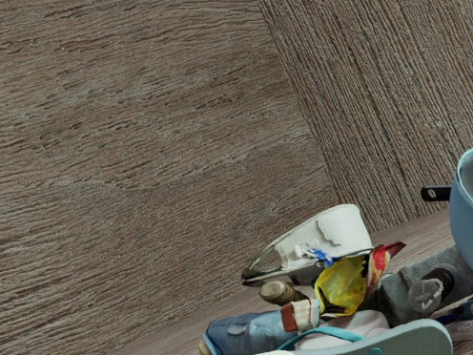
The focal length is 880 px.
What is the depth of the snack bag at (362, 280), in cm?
120.6
